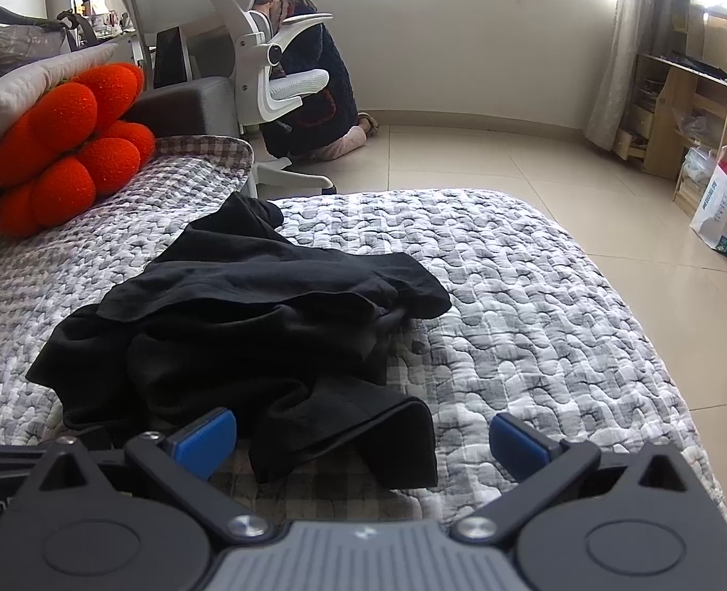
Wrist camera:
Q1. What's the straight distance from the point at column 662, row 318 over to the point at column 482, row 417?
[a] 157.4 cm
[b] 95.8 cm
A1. [b] 95.8 cm

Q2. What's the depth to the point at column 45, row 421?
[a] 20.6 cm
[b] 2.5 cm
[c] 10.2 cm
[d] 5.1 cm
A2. [a] 20.6 cm

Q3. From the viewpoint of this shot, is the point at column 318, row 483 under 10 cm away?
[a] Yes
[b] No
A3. [b] No

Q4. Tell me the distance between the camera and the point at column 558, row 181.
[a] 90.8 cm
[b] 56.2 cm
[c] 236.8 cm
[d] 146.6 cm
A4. [d] 146.6 cm

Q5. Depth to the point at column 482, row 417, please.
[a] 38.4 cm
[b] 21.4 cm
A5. [b] 21.4 cm

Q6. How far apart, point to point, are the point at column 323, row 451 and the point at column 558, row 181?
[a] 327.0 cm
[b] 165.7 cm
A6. [b] 165.7 cm

